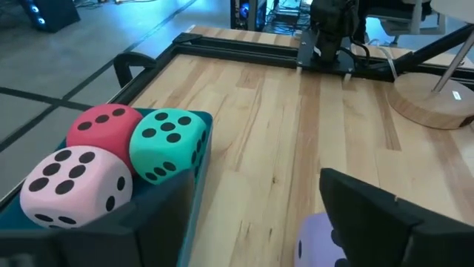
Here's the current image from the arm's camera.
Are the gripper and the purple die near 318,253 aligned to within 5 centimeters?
nope
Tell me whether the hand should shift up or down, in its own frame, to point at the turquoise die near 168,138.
down
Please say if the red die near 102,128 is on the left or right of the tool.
left
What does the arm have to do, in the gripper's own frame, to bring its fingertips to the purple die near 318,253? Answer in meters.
right by 0.055 meters, then down by 0.102 meters, then forward by 0.054 meters
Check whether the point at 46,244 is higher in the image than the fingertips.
nope
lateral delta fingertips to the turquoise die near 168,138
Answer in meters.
left by 0.094 meters
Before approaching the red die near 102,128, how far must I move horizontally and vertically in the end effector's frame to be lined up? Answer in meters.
left by 0.178 meters, then down by 0.037 meters
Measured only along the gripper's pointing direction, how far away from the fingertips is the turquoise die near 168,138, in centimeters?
about 16.9 centimeters
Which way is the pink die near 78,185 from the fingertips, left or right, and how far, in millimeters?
left by 169 millimeters
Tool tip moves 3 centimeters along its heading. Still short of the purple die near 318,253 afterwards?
yep
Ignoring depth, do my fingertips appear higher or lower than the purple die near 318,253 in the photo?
higher
